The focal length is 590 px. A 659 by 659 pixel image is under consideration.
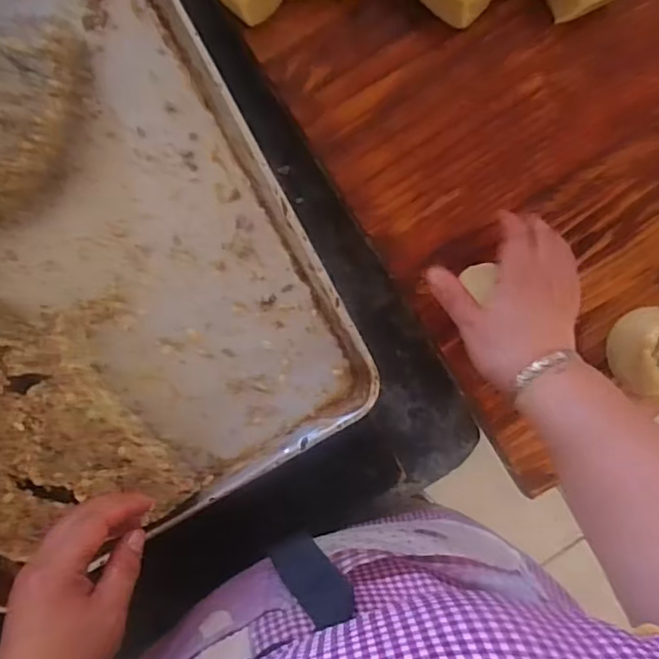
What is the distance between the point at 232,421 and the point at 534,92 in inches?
15.81

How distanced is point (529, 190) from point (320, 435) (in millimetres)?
289

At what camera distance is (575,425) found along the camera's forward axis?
38.2cm

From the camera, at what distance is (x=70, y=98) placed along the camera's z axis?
53.7cm

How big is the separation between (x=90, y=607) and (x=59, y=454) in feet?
0.587

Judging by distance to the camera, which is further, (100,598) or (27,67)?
(27,67)

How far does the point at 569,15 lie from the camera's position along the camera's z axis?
1.664 feet

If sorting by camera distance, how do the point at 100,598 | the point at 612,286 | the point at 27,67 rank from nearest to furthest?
the point at 100,598
the point at 27,67
the point at 612,286

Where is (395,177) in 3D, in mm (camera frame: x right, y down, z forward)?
(58, -130, 522)

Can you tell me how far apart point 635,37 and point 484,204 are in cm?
20.6

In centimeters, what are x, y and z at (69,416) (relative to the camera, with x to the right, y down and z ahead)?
(-21.7, 7.5, 49.3)

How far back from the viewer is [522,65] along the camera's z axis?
1.750 feet

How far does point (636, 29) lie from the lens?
547 mm

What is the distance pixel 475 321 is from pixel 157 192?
0.310m

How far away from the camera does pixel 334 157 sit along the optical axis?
516mm

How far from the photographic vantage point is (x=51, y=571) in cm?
34.5

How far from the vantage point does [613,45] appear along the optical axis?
21.46 inches

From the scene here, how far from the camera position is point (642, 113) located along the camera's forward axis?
54.9 cm

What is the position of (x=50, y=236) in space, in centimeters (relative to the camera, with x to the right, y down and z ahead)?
(-24.7, -8.0, 54.0)

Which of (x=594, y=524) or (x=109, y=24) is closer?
(x=594, y=524)

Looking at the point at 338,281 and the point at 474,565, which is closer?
the point at 474,565

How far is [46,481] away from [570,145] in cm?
54.6

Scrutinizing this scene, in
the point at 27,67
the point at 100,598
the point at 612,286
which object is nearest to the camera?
the point at 100,598
